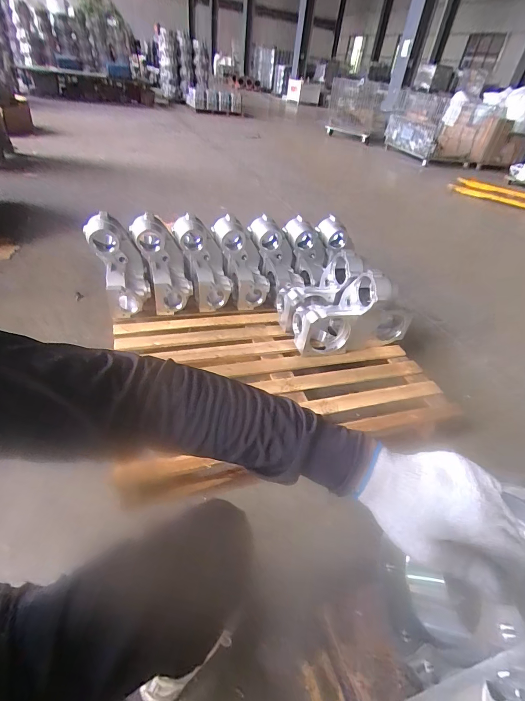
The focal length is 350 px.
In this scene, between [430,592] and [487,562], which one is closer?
[487,562]

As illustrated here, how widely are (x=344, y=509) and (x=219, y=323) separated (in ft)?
2.648

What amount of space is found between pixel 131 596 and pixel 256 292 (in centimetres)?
112.6

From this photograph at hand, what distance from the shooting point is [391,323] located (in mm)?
1369

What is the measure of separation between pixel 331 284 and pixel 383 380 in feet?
1.337

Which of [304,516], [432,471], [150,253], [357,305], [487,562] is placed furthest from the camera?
[150,253]

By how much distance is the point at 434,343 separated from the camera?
65.96 inches

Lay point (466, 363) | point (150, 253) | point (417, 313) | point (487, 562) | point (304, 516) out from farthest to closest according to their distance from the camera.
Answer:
point (417, 313), point (466, 363), point (150, 253), point (304, 516), point (487, 562)

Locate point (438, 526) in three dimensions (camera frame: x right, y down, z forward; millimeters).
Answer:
(140, 140, 276)

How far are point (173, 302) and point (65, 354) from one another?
1.091m

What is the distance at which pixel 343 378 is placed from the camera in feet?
4.115

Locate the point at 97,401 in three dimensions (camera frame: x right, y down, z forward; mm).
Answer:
(-137, 43, 289)

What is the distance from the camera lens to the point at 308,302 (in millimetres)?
1401

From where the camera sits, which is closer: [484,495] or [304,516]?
[484,495]

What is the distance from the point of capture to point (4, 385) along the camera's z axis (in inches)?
9.91

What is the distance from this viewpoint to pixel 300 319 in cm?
127.9

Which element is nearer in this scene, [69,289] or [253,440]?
[253,440]

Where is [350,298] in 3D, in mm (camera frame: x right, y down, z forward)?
(323, -193, 1282)

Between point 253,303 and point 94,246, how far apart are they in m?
0.634

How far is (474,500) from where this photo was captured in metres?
0.285

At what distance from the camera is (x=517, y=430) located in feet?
4.549

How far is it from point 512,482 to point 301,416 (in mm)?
246

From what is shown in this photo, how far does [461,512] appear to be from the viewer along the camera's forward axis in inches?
10.93
